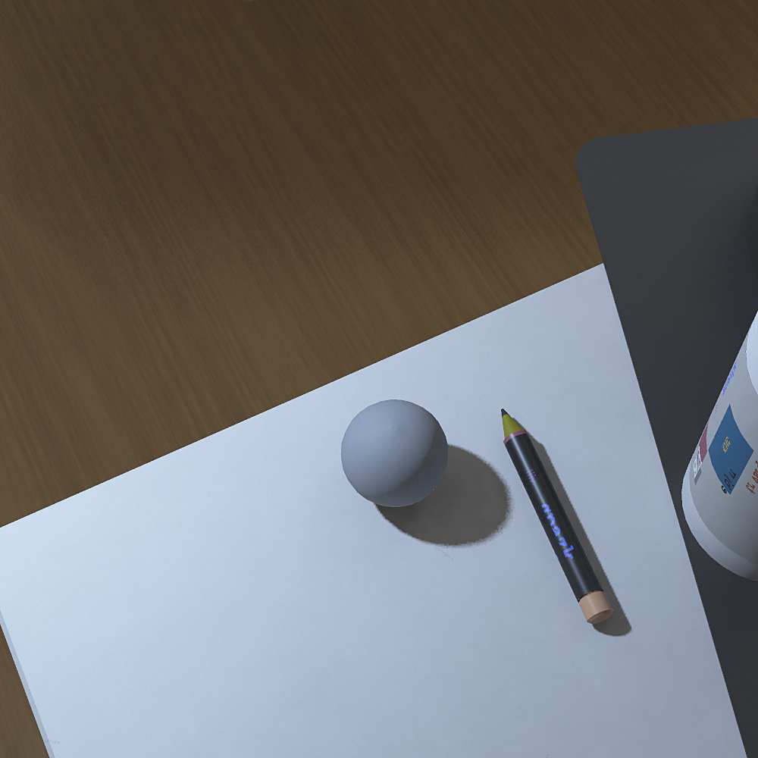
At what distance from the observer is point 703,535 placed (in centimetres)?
46.8

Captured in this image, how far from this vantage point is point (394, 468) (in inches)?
17.90

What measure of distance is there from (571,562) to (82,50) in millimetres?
1330

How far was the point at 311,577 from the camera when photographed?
0.471m

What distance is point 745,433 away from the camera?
0.405 metres

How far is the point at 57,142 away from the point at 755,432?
4.229 ft

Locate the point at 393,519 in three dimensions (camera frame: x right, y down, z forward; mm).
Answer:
(6, 53, 483)

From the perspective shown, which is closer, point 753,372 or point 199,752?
point 753,372

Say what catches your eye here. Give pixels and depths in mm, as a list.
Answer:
- pen (555,522): 470 mm

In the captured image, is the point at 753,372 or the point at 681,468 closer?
the point at 753,372

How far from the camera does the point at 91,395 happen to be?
1370mm

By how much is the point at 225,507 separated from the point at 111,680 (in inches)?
2.98

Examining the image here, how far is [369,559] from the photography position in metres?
0.475

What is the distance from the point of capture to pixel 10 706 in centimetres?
120.4

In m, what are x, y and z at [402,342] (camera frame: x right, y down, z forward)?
(0.026, -0.039, 1.398)

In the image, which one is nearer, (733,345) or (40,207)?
(733,345)

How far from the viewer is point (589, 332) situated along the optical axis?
0.523m
